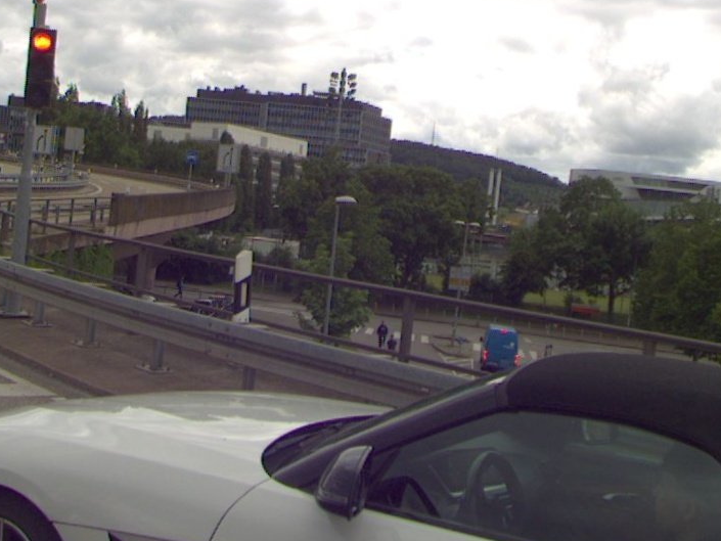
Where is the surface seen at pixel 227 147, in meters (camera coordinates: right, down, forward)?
(-8.07, -7.12, 59.99)

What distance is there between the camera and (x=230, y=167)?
197 feet

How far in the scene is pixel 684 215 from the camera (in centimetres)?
6275

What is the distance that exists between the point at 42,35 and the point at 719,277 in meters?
46.9

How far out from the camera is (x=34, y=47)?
1123cm

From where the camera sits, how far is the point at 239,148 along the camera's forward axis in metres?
59.7

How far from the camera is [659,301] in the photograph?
2460 inches

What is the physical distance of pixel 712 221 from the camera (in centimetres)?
6081

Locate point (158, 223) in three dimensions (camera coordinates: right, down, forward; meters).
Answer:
(-8.35, -1.86, 40.92)

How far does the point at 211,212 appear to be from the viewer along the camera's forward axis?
52279 millimetres

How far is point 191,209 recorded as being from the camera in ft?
154

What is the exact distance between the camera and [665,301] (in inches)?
2157

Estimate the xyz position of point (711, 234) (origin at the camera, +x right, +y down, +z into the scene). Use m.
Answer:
(20.02, -2.01, 59.15)
